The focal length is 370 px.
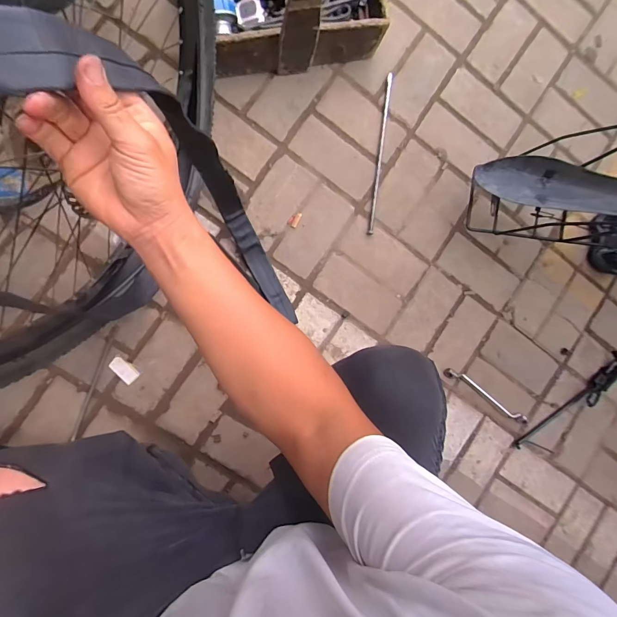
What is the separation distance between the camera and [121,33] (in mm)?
694

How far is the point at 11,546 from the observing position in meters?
0.306

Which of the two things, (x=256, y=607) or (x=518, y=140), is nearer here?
(x=256, y=607)

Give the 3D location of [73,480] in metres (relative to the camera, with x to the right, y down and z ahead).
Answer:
(-0.233, 0.170, 0.362)

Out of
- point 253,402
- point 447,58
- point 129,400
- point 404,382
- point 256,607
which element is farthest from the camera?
point 447,58

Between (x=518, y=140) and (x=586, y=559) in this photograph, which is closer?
(x=518, y=140)

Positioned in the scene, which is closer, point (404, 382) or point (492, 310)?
point (404, 382)

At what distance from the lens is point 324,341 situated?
2.487 ft

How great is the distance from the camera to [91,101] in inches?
9.15

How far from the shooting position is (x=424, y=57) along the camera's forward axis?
0.764 metres

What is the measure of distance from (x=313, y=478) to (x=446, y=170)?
2.292 feet

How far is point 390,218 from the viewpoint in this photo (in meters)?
0.762

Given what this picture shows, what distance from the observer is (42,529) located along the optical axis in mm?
320

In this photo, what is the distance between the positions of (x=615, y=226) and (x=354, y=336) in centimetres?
49.1

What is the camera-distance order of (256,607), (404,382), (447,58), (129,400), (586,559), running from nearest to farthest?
(256,607) → (404,382) → (129,400) → (447,58) → (586,559)

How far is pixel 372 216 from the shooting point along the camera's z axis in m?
0.757

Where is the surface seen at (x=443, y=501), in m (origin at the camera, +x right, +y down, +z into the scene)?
(0.095, 0.136, 0.258)

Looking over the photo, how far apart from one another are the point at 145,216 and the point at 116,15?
674 millimetres

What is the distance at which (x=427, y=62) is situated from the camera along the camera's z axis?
0.765 m

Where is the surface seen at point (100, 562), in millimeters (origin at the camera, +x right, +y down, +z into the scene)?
(-192, 234, 336)

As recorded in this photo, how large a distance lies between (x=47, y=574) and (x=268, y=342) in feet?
0.908

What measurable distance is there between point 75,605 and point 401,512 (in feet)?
1.004

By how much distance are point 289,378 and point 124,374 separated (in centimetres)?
50.0
